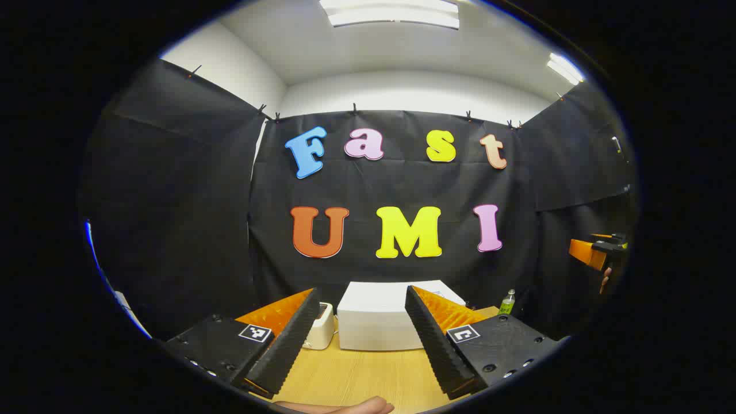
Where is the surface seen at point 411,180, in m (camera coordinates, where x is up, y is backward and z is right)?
(0.173, -0.894, 0.235)

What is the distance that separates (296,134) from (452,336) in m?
1.153

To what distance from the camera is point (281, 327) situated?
0.256 ft

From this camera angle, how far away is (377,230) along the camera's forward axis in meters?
0.869

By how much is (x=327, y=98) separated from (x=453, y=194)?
117.1cm

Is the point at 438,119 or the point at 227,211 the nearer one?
the point at 227,211

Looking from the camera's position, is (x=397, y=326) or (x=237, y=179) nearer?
(x=397, y=326)

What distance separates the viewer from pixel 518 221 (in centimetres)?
76.4

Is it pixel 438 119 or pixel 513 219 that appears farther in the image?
pixel 438 119

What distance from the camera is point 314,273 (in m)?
0.843

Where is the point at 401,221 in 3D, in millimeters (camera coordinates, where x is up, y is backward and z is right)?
(-54, -865, 171)

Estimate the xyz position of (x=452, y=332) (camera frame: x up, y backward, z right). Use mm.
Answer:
(-69, -65, 43)

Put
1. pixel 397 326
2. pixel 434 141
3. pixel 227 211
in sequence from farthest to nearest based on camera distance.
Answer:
pixel 434 141 → pixel 227 211 → pixel 397 326

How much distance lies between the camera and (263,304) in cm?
81.2

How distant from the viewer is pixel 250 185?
0.874 meters

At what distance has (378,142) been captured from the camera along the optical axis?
3.056 feet

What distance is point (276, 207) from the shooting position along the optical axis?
885 mm

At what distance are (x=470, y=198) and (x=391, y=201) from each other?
41.7cm

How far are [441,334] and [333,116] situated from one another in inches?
45.76

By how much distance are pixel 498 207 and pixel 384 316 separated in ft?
2.745

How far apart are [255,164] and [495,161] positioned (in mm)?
1394

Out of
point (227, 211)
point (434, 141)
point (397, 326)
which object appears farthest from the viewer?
point (434, 141)

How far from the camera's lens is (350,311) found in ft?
1.461
